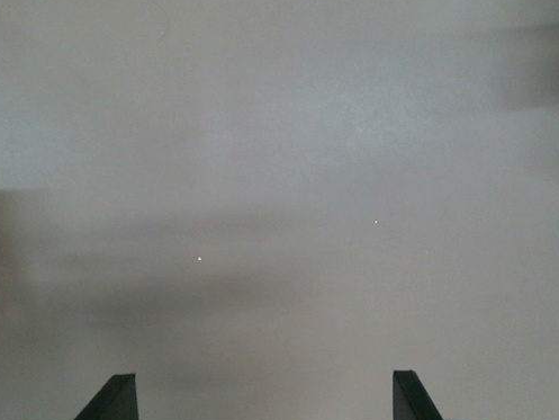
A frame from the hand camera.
distance from camera to pixel 180,80:
577 mm
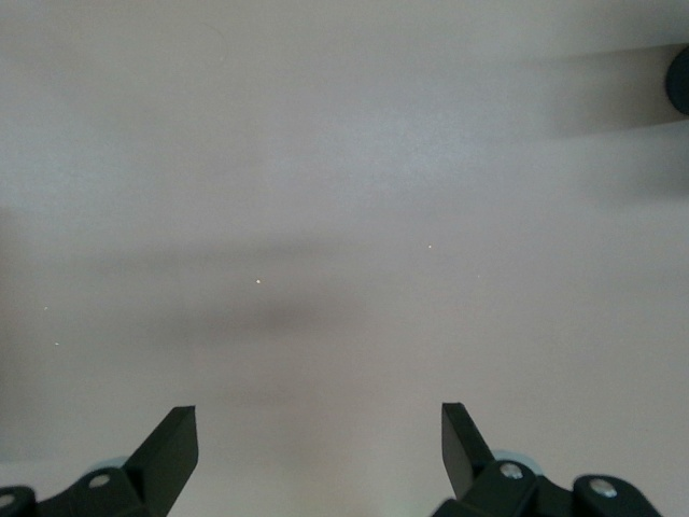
distance from camera to pixel 327,110:
551 mm
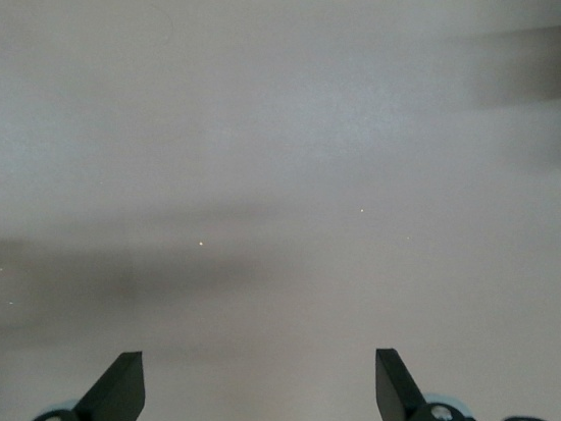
distance from camera to pixel 436,76:
557 mm
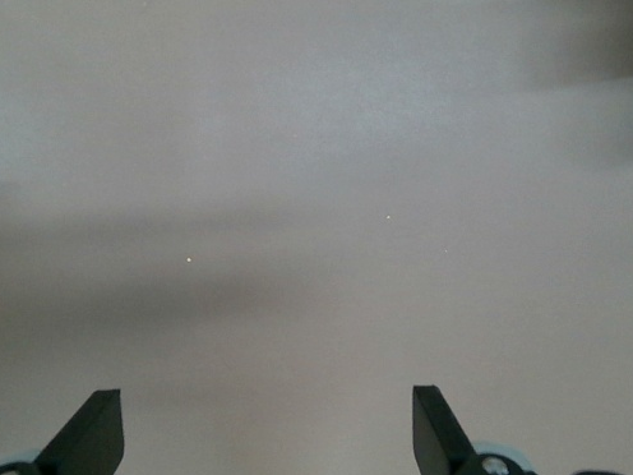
distance from camera to pixel 585,81:
573 mm
